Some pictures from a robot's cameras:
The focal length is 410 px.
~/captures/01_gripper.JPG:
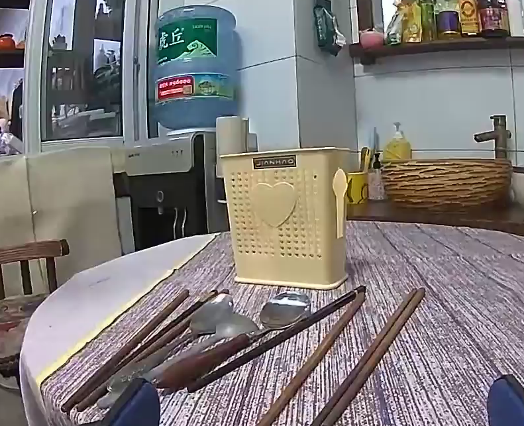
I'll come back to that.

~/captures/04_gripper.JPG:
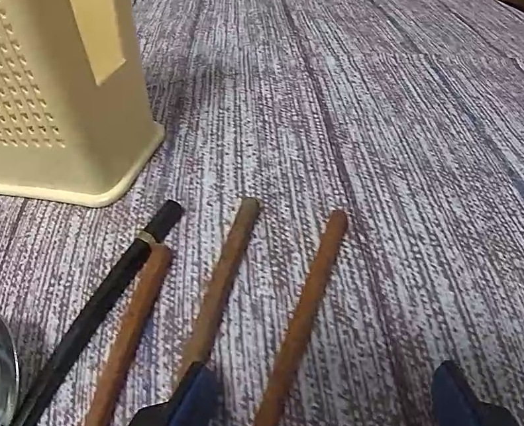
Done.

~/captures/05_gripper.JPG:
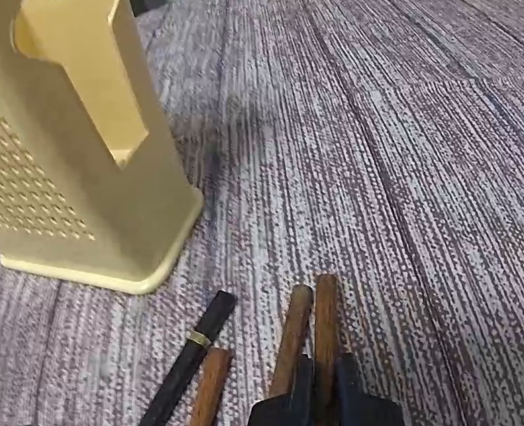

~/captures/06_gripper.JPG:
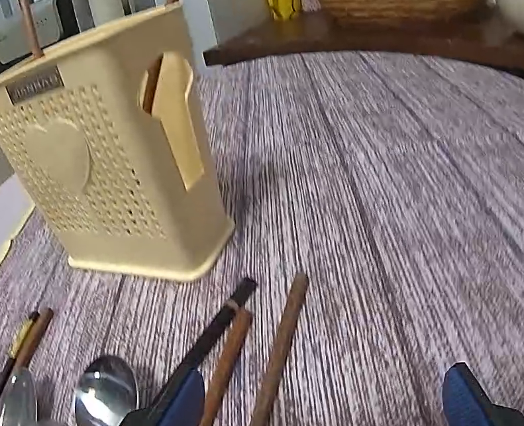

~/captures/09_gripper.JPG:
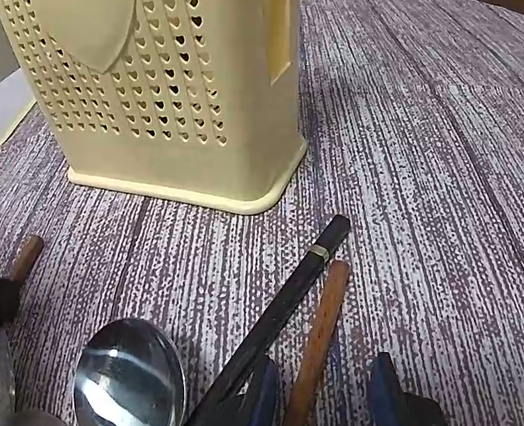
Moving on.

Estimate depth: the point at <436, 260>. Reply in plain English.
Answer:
From the look of it, the point at <436, 260> is 15.0 cm from the camera.
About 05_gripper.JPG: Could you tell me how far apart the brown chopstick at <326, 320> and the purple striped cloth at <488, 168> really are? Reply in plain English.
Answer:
Straight-line distance, the brown chopstick at <326, 320> to the purple striped cloth at <488, 168>: 11.2 cm.
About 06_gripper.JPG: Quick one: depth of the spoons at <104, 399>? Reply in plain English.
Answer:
The spoons at <104, 399> sit 16.7 cm from the camera.
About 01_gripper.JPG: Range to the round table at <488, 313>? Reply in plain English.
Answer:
Looking through the camera, the round table at <488, 313> is about 32.3 cm away.
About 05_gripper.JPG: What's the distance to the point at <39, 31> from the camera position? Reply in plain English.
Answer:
The z-distance from the camera to the point at <39, 31> is 15.2 cm.
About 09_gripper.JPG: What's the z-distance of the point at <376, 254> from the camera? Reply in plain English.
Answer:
The range from the camera to the point at <376, 254> is 15.6 cm.
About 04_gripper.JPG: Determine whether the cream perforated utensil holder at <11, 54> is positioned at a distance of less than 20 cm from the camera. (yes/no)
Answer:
Yes
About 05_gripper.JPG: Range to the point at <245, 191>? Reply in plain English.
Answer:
The z-distance from the camera to the point at <245, 191> is 20.2 cm.
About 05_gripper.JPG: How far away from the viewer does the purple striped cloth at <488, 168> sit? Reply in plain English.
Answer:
The depth of the purple striped cloth at <488, 168> is 17.5 cm.
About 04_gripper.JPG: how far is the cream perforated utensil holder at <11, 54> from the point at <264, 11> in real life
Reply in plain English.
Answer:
The real-world distance between the point at <264, 11> and the cream perforated utensil holder at <11, 54> is approximately 26.3 cm.
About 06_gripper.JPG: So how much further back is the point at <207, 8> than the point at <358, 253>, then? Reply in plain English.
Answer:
The difference in camera distance, the point at <207, 8> minus the point at <358, 253>, is 62.6 cm.
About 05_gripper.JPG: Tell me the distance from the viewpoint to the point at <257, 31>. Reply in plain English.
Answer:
From where the picture was taken, the point at <257, 31> is about 35.6 cm away.
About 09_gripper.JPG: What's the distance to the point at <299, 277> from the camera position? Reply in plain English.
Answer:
In camera coordinates, the point at <299, 277> has a depth of 14.8 cm.
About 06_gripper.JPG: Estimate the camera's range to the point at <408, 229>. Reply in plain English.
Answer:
Relative to the camera, the point at <408, 229> sits at a depth of 24.4 cm.
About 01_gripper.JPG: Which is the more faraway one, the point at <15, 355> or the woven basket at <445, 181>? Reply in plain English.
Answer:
Of the point at <15, 355> and the woven basket at <445, 181>, the one sitting further away is the woven basket at <445, 181>.
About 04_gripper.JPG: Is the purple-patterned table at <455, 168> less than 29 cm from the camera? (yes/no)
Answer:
Yes
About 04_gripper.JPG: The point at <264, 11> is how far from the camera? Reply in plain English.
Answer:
The camera is separated from the point at <264, 11> by 34.2 cm.
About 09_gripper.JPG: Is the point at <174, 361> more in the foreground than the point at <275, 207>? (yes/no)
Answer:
Yes
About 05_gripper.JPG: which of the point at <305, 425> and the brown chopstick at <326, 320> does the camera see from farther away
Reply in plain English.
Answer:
Given the point at <305, 425> and the brown chopstick at <326, 320>, the farther one from the lens is the brown chopstick at <326, 320>.
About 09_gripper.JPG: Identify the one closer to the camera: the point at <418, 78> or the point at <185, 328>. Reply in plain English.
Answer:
Checking the point at <418, 78> against the point at <185, 328>, the one with less depth is the point at <185, 328>.
